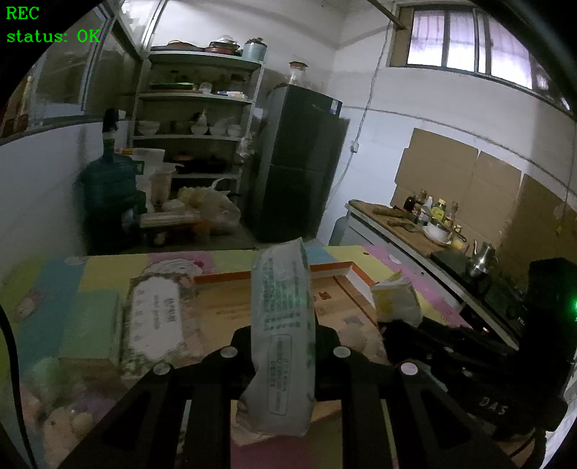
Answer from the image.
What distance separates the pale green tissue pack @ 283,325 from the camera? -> 7 cm.
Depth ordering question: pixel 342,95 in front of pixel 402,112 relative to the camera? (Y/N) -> N.
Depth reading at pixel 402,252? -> 96 cm.
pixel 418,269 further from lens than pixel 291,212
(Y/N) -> N.
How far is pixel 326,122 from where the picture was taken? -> 166 cm.
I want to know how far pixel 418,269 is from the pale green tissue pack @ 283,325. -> 101 cm.
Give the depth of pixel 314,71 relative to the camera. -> 182 cm.
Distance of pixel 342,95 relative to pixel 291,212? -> 138 cm.
